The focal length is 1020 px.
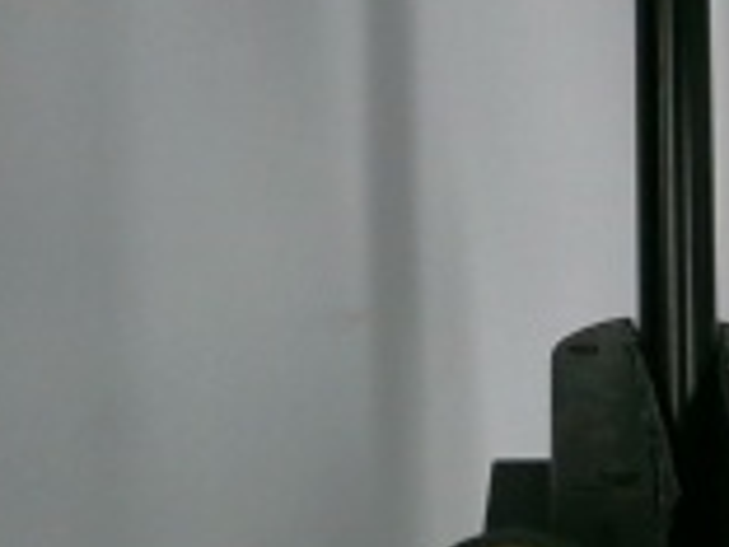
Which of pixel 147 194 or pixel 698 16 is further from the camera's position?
pixel 147 194

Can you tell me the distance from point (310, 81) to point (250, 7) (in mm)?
15

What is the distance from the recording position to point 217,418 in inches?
6.08

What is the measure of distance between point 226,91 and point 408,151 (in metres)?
0.029

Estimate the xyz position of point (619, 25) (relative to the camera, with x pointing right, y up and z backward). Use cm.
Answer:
(4.4, 4.3, -17.4)

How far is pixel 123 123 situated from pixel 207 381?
4.0cm

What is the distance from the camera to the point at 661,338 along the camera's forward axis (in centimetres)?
8.4

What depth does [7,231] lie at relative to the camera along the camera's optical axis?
157 mm

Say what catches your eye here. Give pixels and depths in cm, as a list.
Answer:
- thin black glossy rod (670,67): 8.4 cm

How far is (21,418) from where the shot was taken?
152mm

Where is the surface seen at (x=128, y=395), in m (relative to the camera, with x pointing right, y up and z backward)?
(-0.033, -0.018, -0.154)

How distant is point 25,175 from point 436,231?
0.059 meters

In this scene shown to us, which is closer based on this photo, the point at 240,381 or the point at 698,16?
the point at 698,16

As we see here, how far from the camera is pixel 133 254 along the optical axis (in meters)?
0.158

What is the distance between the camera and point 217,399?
0.509ft

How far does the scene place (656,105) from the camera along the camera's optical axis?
84 mm

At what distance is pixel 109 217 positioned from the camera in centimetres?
15.8
